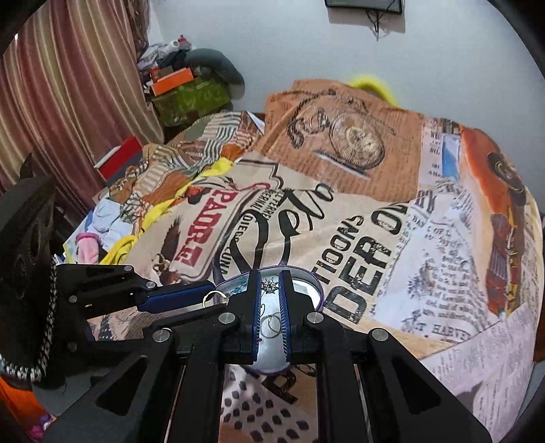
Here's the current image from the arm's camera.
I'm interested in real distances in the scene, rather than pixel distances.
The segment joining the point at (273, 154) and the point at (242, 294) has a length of 37.5 centimeters.
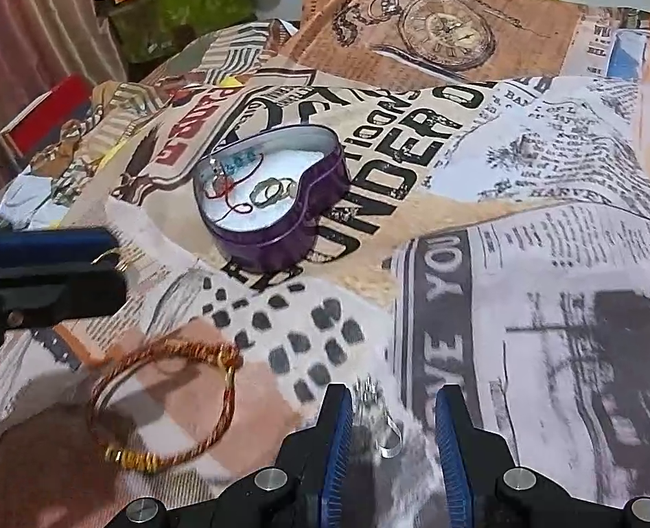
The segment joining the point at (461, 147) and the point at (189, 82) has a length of 88.8 centimeters.
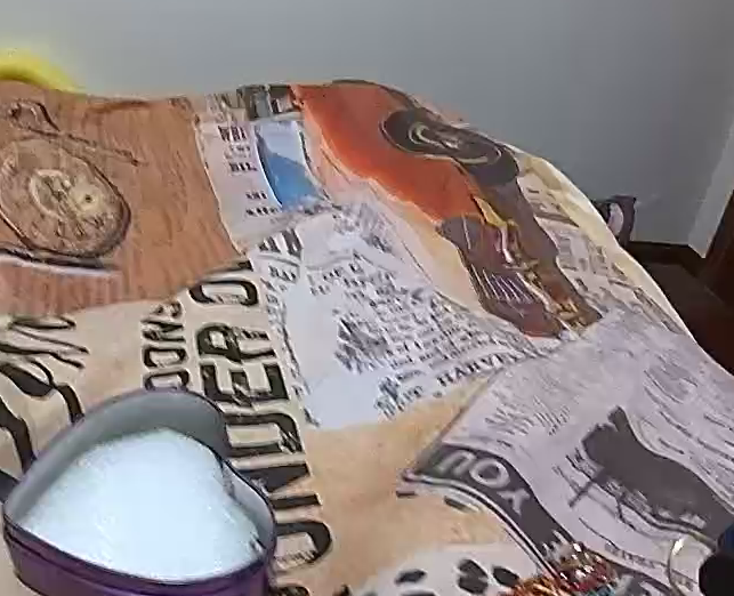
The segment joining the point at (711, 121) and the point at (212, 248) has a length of 195.6 centimeters.
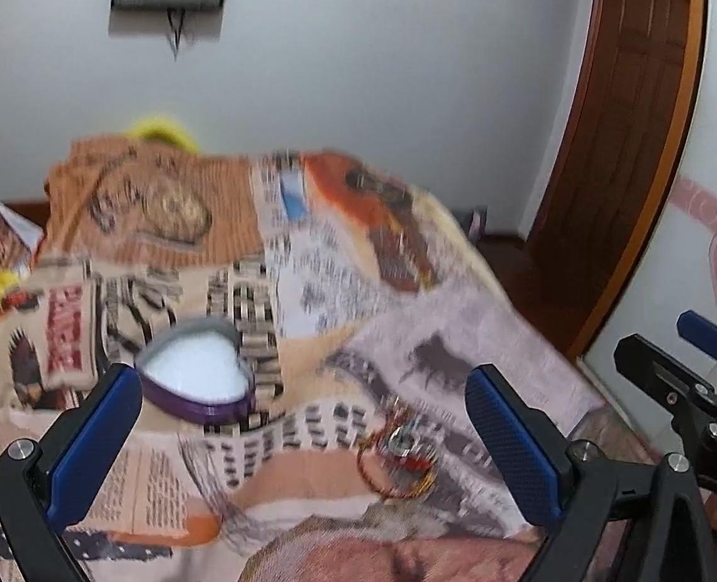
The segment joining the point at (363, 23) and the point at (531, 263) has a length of 165.7 centimeters.
